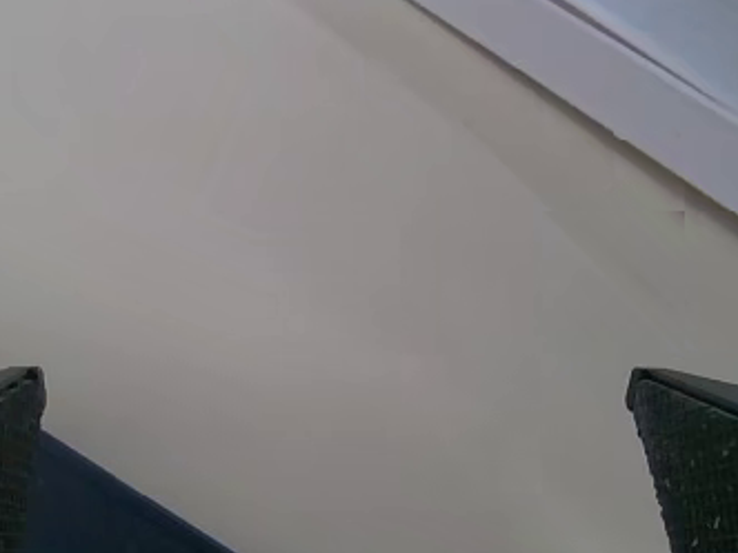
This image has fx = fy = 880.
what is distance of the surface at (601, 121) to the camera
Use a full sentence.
From where the picture was taken, the surface at (601, 121) is about 23.6 centimetres away.
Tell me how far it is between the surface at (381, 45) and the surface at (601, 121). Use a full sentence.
Taking depth into account, the surface at (381, 45) and the surface at (601, 121) are 6.6 centimetres apart.
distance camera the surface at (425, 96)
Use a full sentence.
The surface at (425, 96) is at a depth of 24.8 centimetres.
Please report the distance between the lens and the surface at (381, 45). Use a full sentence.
From the viewpoint of this photo, the surface at (381, 45) is 25.9 centimetres away.
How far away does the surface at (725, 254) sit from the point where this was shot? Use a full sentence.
Relative to the camera, the surface at (725, 254) sits at a depth of 22.9 centimetres.
